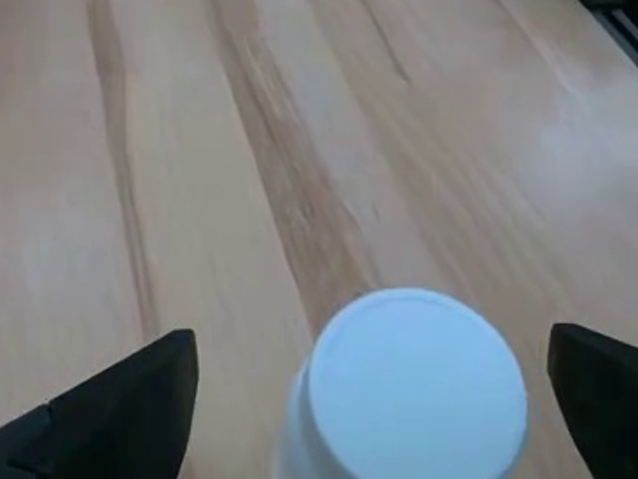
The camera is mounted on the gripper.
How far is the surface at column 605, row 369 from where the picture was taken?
around 8.8 centimeters
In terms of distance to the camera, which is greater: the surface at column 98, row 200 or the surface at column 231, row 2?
the surface at column 231, row 2
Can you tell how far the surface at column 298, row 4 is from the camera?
around 25.4 centimeters
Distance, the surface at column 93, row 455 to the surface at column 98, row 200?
around 13.1 centimeters
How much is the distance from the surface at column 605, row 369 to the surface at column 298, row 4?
around 21.5 centimeters
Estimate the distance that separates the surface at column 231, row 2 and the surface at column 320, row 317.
around 15.4 centimeters
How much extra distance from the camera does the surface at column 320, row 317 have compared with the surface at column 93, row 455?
around 10.5 centimeters
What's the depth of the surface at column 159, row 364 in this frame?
around 8.8 centimeters
